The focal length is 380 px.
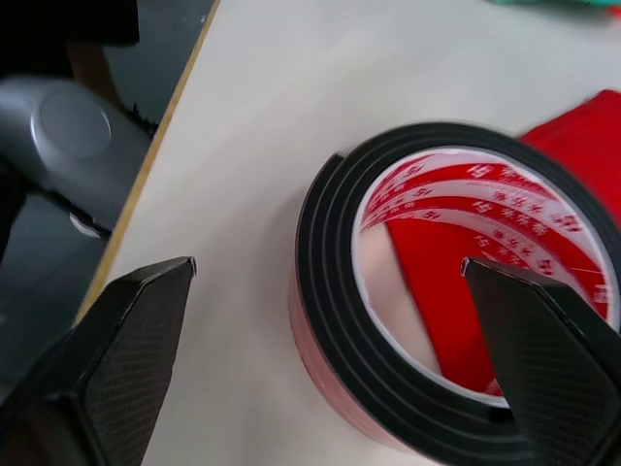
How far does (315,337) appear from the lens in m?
0.103

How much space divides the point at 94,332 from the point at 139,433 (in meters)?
0.022

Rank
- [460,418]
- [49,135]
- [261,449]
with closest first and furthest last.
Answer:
1. [460,418]
2. [261,449]
3. [49,135]

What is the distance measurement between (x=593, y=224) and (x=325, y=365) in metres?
0.106

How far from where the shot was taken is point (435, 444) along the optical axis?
9.1 cm

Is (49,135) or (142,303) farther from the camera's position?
(49,135)

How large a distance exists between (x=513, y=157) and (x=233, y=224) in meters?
0.115

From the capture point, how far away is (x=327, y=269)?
0.360 ft

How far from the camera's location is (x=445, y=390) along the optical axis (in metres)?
0.097

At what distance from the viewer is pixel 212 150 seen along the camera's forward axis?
0.594 feet

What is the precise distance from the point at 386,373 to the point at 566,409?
43mm

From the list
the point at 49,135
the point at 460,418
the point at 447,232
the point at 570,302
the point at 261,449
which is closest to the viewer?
the point at 570,302

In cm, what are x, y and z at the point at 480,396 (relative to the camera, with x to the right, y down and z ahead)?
(4.4, 4.3, 9.7)

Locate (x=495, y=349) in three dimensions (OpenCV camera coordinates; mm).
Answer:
(45, 29, 92)

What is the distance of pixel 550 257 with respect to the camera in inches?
5.87

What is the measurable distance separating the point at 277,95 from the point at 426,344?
142 mm

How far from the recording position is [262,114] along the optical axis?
0.195m

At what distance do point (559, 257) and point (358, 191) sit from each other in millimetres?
86

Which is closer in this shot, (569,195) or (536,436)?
(536,436)

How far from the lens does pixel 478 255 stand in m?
0.170

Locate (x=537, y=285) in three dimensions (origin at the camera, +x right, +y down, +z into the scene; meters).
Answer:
(0.044, 0.011, 0.073)

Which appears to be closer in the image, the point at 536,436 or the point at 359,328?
the point at 536,436

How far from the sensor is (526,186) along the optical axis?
0.465ft
